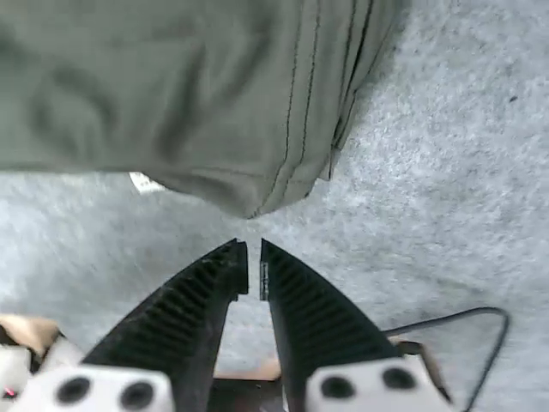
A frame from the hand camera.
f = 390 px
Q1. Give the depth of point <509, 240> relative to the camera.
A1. 213 mm

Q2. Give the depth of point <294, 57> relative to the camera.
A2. 154 mm

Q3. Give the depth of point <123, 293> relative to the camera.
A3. 233 mm

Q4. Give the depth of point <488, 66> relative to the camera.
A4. 164 mm

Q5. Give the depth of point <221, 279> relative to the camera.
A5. 114 mm

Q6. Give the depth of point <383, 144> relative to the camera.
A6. 183 mm

